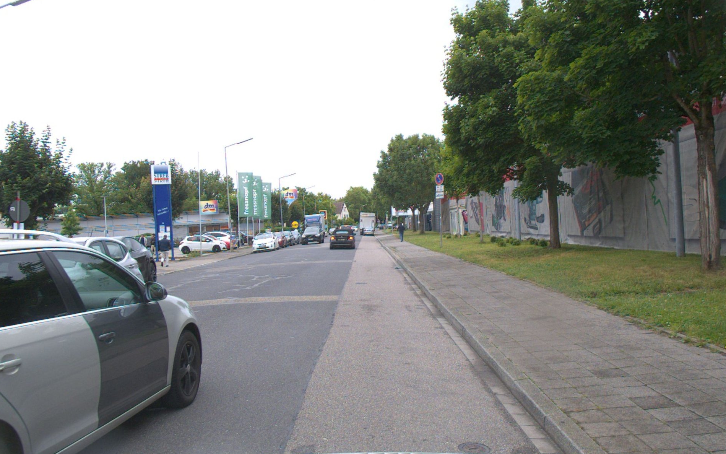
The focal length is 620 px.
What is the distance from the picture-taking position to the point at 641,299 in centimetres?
894

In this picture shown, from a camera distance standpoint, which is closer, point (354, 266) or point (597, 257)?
point (597, 257)

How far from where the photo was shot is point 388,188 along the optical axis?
64.7 meters

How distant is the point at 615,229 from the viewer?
2170cm

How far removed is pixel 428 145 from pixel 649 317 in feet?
188

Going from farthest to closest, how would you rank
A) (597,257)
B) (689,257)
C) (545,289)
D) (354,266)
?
(354,266) → (597,257) → (689,257) → (545,289)

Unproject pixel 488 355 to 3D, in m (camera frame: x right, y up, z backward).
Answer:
(1.43, -1.40, -7.03)

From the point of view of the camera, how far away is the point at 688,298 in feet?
27.9

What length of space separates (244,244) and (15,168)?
3556 cm

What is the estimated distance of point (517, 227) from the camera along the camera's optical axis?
105 ft

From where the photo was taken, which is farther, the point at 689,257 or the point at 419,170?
the point at 419,170

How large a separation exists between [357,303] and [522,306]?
3.41 m

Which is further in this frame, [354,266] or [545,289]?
[354,266]

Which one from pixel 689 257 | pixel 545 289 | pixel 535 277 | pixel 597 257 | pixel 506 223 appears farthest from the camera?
pixel 506 223

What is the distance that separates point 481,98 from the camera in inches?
817

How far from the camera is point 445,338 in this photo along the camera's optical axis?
27.9 feet

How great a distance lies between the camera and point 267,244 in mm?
49092

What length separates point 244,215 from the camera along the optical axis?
190ft

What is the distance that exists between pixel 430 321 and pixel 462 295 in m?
2.33

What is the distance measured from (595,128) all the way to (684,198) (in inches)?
250

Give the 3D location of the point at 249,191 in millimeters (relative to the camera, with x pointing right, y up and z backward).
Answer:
(-10700, 3182, -58060)

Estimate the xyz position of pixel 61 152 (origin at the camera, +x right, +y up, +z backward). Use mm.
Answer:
(-13347, 3140, -27413)

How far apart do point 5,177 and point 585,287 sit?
83.2ft
